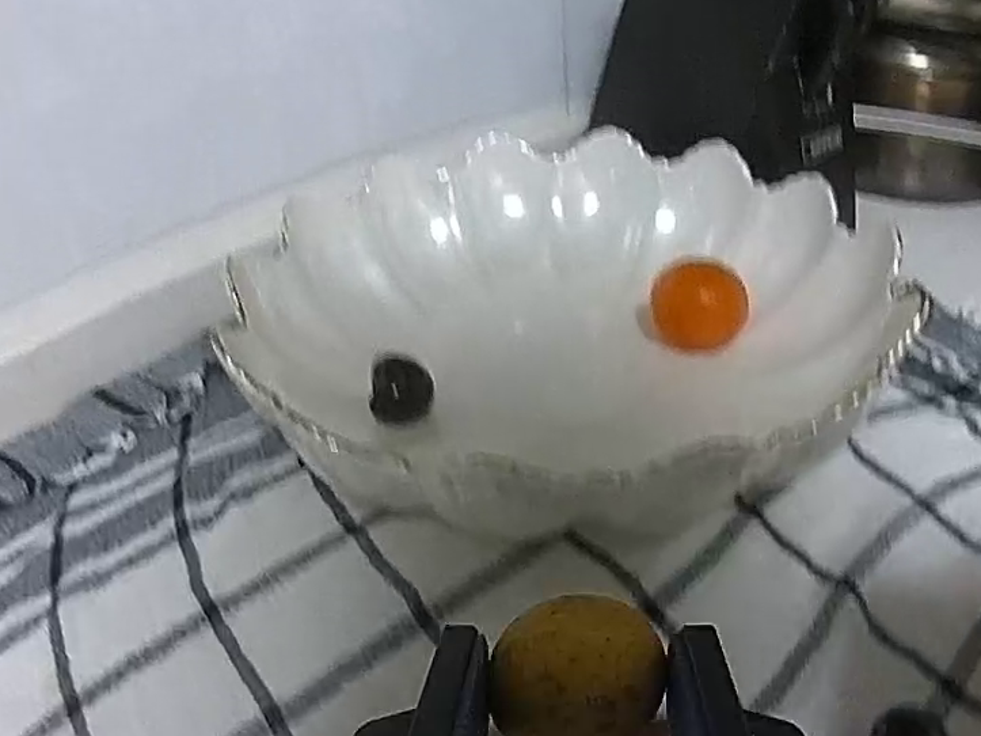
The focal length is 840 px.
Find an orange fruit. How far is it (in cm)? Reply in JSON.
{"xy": [699, 306], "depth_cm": 36.3}
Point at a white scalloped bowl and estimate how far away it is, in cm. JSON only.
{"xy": [533, 222], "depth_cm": 43.3}
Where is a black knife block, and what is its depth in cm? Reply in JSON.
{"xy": [737, 4], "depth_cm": 38.0}
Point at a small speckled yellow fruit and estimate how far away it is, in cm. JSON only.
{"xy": [577, 676], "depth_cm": 11.4}
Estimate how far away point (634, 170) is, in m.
0.43
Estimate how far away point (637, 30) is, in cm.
43.7
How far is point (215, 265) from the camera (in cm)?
40.1
